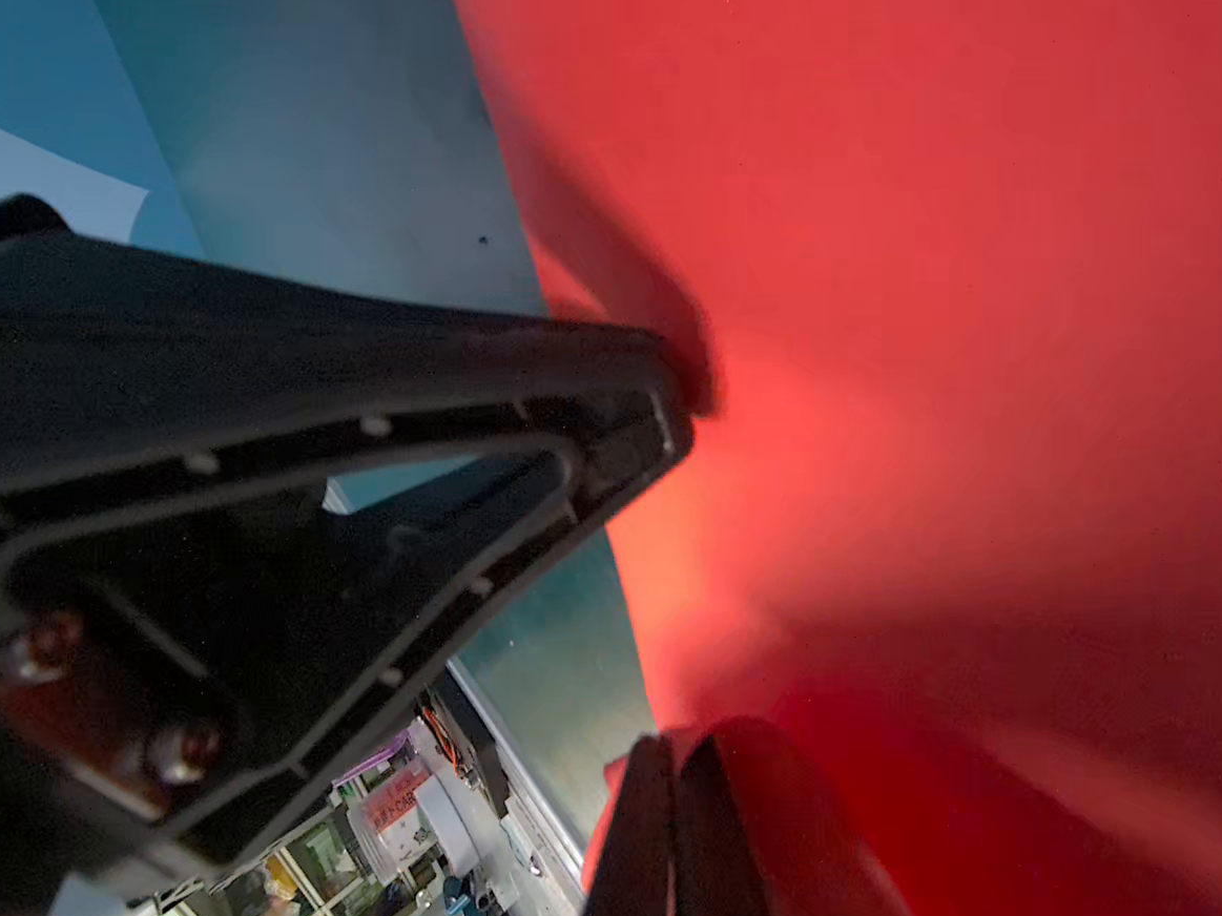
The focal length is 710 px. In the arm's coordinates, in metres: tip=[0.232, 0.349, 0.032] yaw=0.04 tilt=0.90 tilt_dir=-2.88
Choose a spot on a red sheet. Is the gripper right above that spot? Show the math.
Red sheet: at (1098, 140)
Where the gripper would land: (748, 685)
Offset right in the image: about 0.020 m
Offset up in the image: about 0.082 m
Image right, in the arm's axes = (cos(yaw), sin(yaw)) = (cos(0.04), sin(0.04)) = (0.999, 0.040)
Image up, in the arm's axes = (-sin(yaw), cos(yaw)) = (-0.040, 0.999)
Move = offset right * image right + offset up * image up = 0.020 * (0.999, 0.040) + 0.082 * (-0.040, 0.999) = (0.017, 0.083) m
Target = tip + move = (0.232, 0.349) + (0.017, 0.083) = (0.249, 0.432) m
Distance to move = sqrt(0.017^2 + 0.083^2) = 0.085 m
Lined up (within 0.02 m)? 0.085 >= 0.02, so no
